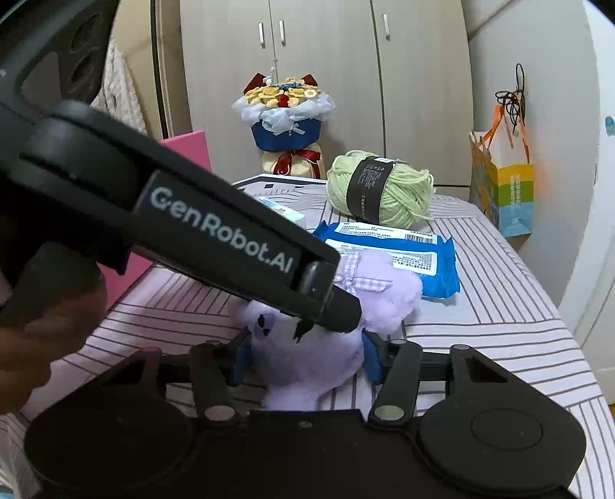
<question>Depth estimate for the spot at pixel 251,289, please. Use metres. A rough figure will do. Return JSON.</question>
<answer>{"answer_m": 0.06}</answer>
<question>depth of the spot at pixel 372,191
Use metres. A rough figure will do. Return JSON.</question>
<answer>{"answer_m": 0.27}</answer>
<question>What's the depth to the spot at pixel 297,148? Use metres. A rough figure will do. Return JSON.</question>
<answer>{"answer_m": 0.75}</answer>
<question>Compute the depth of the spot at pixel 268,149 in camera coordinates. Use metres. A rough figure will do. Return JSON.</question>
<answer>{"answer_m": 0.75}</answer>
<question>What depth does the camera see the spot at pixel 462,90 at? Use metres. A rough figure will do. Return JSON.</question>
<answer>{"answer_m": 0.77}</answer>
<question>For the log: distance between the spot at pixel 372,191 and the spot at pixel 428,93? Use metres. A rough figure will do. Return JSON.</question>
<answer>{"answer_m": 0.83}</answer>
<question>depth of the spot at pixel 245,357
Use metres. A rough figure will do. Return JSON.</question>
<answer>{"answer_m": 0.12}</answer>
